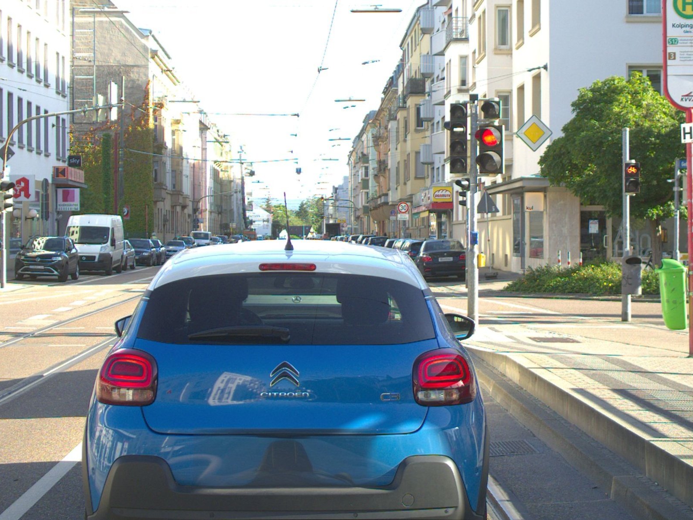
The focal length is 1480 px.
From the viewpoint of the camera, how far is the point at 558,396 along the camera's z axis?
1207 cm

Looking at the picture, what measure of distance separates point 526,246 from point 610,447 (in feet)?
153

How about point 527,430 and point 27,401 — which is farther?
point 27,401

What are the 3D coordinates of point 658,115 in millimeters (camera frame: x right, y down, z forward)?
(8138, -3734, 38709)

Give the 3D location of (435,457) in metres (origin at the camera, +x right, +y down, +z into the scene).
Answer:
(0.35, 0.77, 5.84)

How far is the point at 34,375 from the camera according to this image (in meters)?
16.2

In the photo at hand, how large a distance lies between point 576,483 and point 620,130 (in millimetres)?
30108

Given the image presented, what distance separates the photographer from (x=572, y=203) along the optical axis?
158 ft

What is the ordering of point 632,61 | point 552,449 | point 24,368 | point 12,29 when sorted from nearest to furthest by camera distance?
point 552,449 → point 24,368 → point 632,61 → point 12,29

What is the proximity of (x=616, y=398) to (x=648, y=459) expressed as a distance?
2331 mm

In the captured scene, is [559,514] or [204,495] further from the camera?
[559,514]

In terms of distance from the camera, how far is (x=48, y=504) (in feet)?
27.3

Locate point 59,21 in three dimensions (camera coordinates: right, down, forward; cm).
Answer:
(-1327, -1095, 6858)

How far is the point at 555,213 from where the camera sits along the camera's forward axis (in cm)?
4907

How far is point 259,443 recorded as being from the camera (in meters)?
5.81

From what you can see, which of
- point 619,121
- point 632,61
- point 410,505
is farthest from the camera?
point 632,61

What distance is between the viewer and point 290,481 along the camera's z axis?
19.0 ft

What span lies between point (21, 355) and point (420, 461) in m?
13.8

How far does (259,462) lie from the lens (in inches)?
228

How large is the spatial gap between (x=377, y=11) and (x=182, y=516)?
43.5 m

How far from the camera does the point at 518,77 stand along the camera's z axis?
56663 mm

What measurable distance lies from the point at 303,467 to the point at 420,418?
505mm

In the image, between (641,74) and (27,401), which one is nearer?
(27,401)
